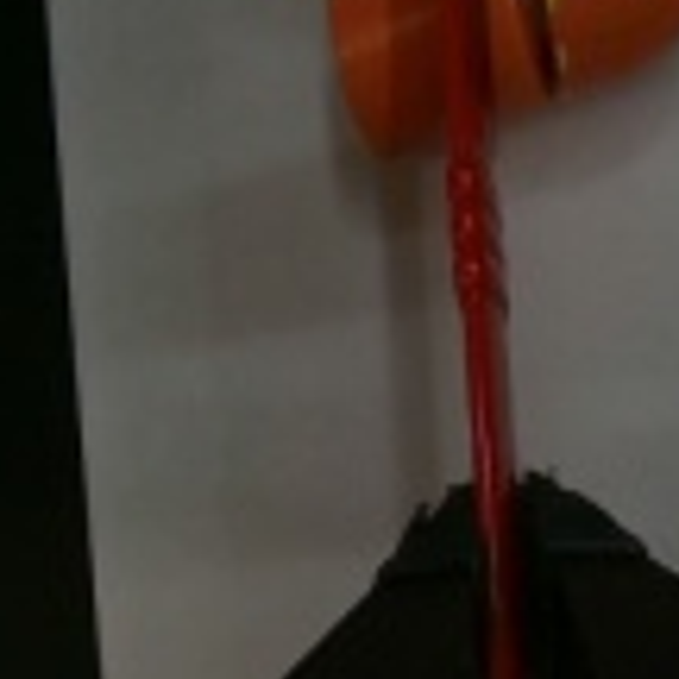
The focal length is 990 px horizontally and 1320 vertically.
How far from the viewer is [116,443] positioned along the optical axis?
24.3cm

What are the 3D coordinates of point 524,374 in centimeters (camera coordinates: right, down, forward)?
(4.1, 0.6, 21.2)

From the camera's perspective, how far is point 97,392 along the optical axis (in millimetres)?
245

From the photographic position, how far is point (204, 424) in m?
0.237

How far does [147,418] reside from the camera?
24.2 cm

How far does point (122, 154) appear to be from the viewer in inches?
9.76

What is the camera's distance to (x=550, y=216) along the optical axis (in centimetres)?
21.3

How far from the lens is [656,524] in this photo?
0.662 ft

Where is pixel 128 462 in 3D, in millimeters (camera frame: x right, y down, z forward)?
(-50, 22, 242)

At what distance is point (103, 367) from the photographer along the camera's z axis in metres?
0.245

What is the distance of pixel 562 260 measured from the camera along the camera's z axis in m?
0.212
